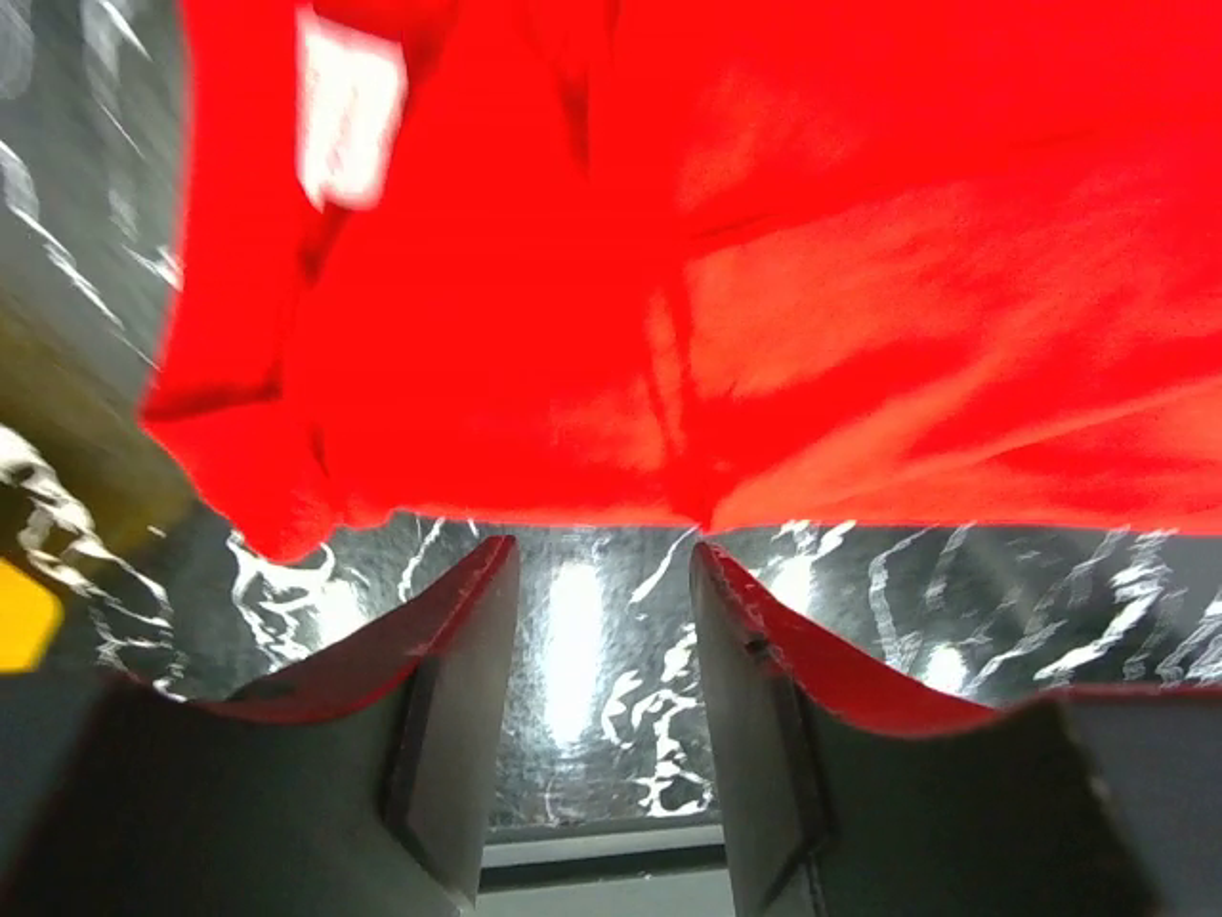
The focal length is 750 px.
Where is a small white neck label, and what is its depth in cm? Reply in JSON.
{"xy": [350, 71], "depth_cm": 12.8}
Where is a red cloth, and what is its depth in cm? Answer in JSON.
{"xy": [722, 266], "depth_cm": 16.4}
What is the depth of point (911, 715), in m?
0.07
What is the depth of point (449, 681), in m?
0.10
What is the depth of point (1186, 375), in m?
0.20
